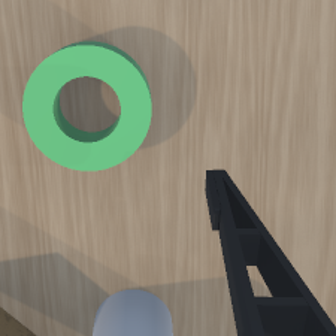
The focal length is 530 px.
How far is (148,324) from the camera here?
0.27 meters

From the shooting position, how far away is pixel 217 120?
0.27 meters

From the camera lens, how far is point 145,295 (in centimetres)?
29.5

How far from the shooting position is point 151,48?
0.26m

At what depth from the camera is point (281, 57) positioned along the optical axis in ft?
0.85

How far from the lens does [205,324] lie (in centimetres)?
30.8

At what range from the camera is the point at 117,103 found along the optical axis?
0.26m

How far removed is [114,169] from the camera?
27.6 centimetres
